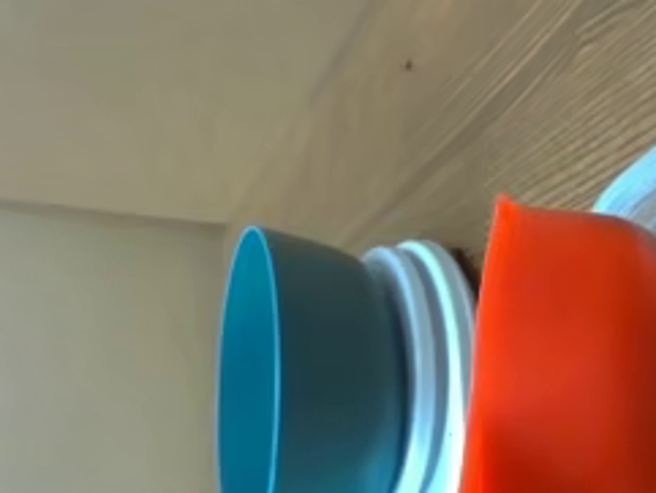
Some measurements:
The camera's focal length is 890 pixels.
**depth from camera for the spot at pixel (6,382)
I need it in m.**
It's about 1.170 m away.

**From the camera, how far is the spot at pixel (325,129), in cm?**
About 75.9 cm from the camera.

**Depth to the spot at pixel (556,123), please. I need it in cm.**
Roughly 36.9 cm.

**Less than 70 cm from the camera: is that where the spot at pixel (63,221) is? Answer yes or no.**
no

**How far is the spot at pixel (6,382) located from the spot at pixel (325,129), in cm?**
Just about 62.6 cm.

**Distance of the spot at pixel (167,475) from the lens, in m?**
I'd estimate 1.204 m.

